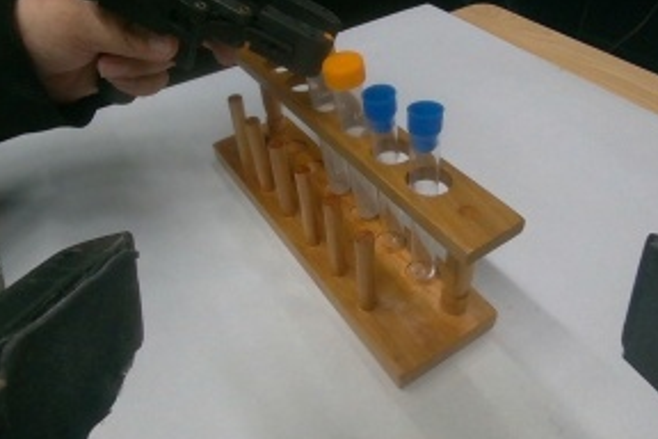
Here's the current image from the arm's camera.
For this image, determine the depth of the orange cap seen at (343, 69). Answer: 24.5 centimetres.
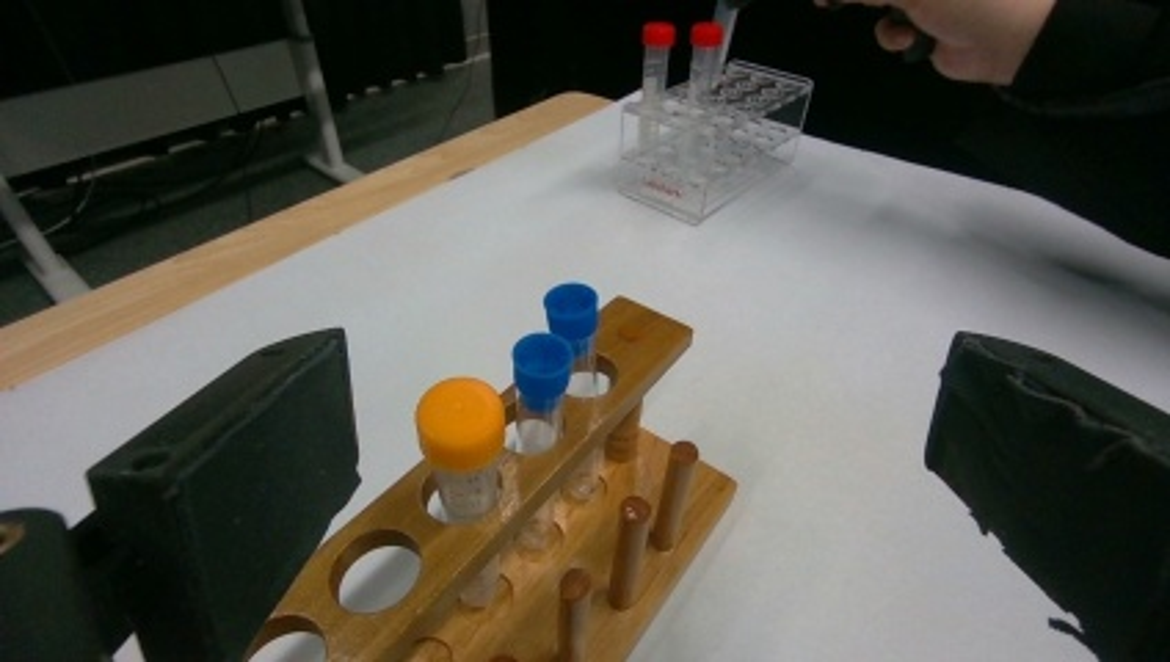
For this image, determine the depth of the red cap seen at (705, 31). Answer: 40.7 centimetres.
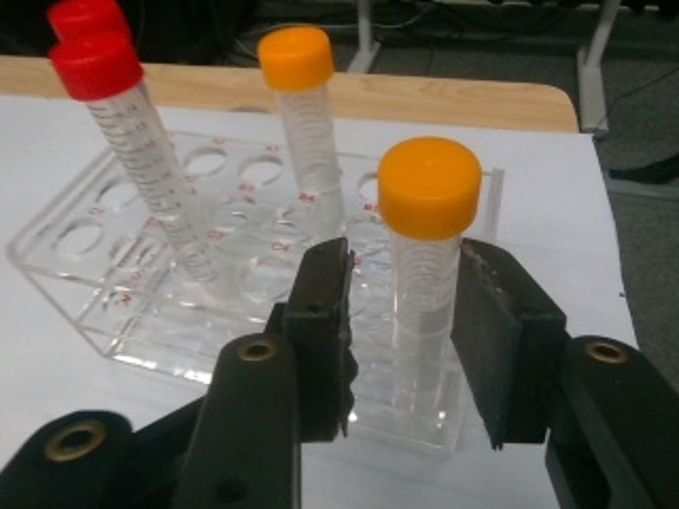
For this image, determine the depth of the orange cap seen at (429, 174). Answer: 8.9 centimetres.
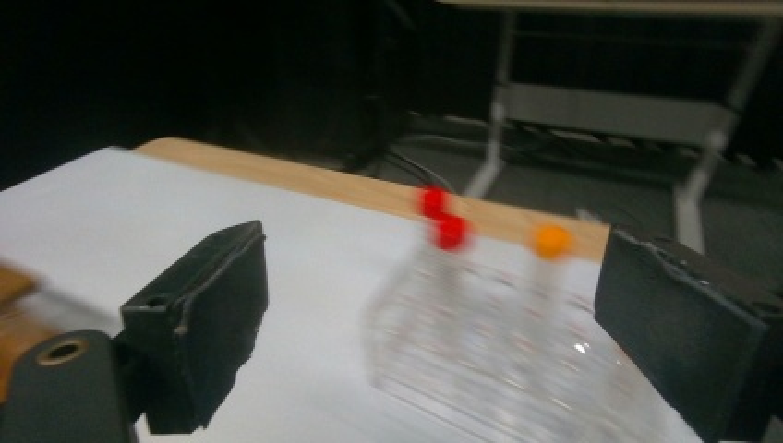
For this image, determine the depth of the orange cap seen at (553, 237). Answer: 21.4 centimetres.
